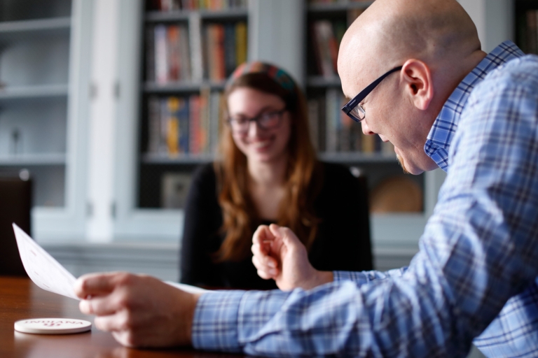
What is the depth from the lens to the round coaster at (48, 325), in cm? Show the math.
Edge pixels: (14, 325), (91, 325)
Actual size across the view: about 10.6 cm
Size in pixels = 91 - 14 = 77 px
Focal length: about 500 px
Depth = focal length * actual size / size in pixels = 500 * 10.6 / 77 = 68.8 cm
